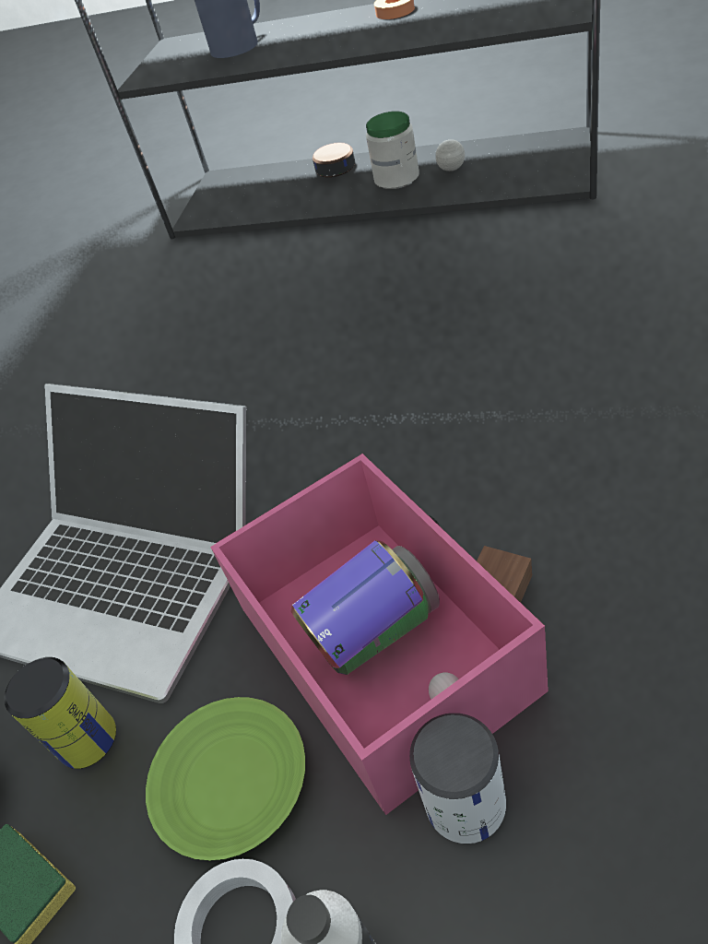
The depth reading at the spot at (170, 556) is 101 centimetres.
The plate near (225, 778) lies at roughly 80 centimetres from the camera.
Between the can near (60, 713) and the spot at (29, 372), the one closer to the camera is the can near (60, 713).
